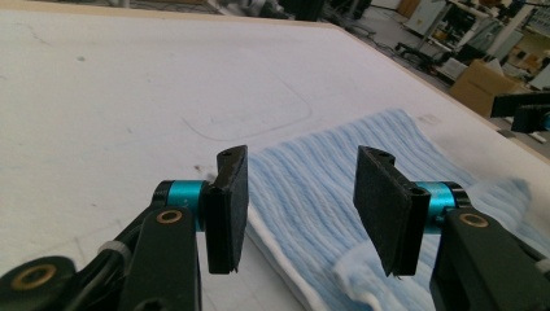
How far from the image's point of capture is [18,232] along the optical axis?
0.433 ft

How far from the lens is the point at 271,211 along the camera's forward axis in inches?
7.45

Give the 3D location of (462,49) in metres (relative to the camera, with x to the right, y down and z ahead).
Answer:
(2.167, -1.226, 3.234)

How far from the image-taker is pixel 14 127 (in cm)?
17.3

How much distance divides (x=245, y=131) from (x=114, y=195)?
0.380 feet

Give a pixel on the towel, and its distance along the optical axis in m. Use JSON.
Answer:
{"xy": [311, 188], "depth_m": 0.218}

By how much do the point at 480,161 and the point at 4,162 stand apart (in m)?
0.46

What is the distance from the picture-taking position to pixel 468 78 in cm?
259.2

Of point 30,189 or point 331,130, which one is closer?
point 30,189

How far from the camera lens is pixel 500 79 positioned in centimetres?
241.4

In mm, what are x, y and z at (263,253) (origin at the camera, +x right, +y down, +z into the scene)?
(-7, 58, 166)

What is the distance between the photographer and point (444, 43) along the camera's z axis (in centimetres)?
355.3

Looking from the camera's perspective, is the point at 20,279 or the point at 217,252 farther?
the point at 217,252

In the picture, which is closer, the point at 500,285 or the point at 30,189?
the point at 500,285

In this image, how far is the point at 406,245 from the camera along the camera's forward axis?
0.07m

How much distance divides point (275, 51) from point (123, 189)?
0.31 metres

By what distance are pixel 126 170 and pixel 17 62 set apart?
137 millimetres

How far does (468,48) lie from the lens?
321.6cm
